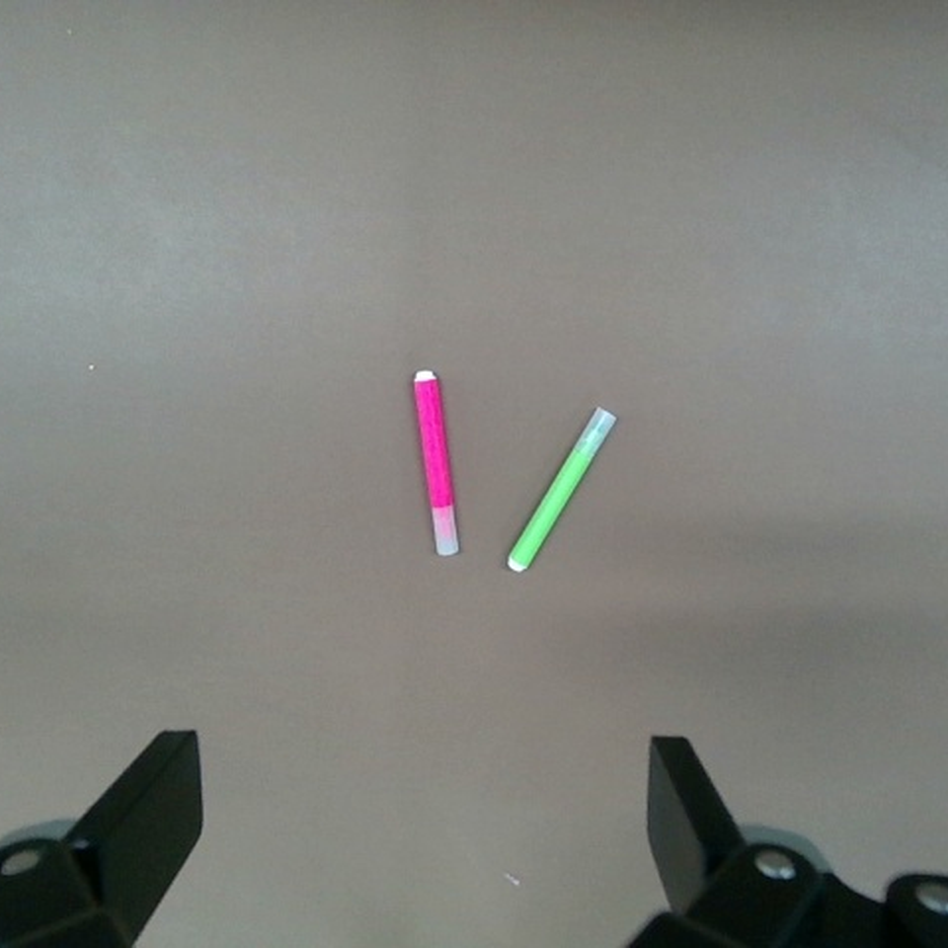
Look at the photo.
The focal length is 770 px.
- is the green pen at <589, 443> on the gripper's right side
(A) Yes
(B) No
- (A) Yes
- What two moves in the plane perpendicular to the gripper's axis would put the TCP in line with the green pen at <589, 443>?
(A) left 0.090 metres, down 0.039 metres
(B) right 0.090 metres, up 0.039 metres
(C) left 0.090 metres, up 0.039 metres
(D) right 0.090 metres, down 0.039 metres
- (B) right 0.090 metres, up 0.039 metres
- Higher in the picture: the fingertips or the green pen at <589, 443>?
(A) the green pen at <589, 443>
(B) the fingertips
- (A) the green pen at <589, 443>
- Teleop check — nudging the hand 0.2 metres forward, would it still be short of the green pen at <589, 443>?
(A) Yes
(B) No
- (A) Yes
